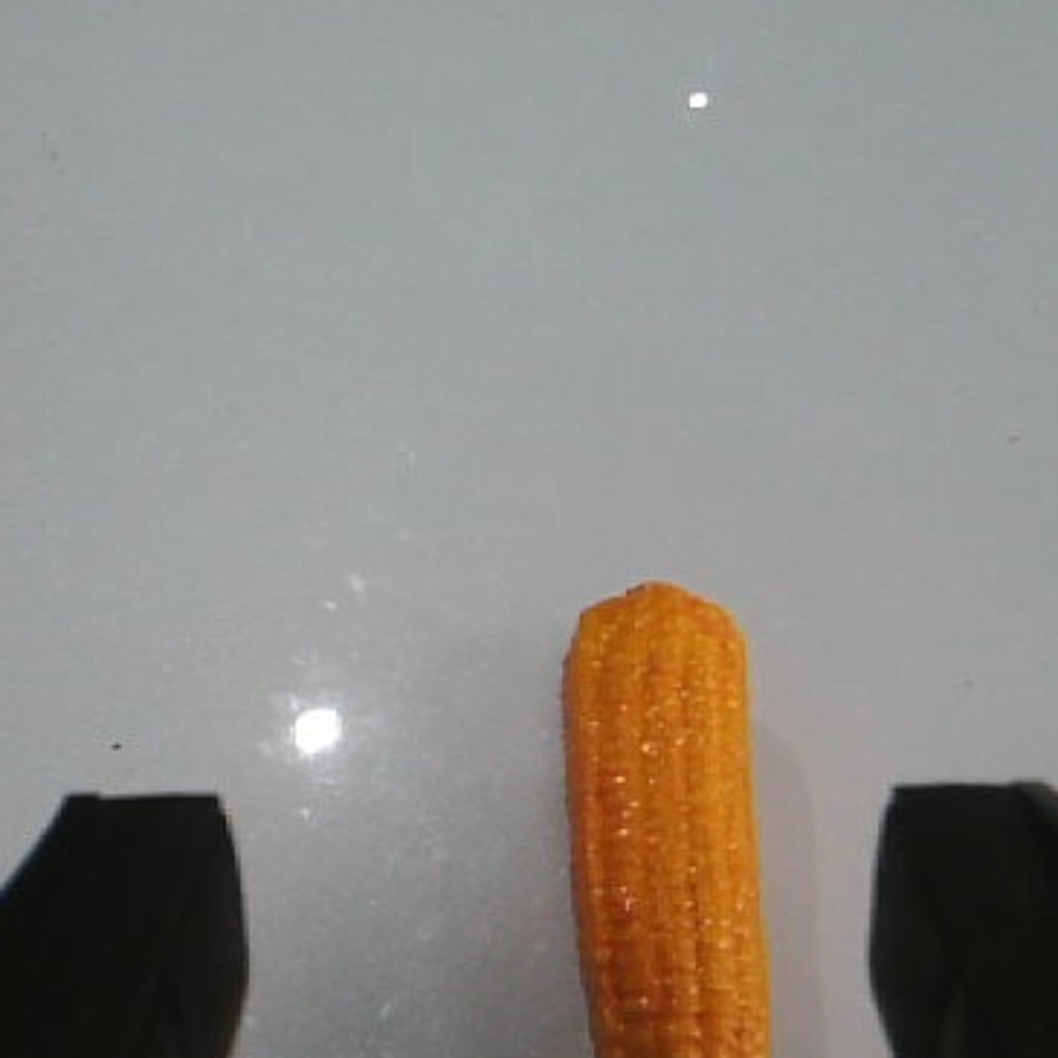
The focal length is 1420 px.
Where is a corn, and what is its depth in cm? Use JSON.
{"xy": [659, 746], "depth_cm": 32.7}
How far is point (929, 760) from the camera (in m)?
0.36
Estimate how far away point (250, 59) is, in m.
0.59
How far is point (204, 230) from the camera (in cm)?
52.9
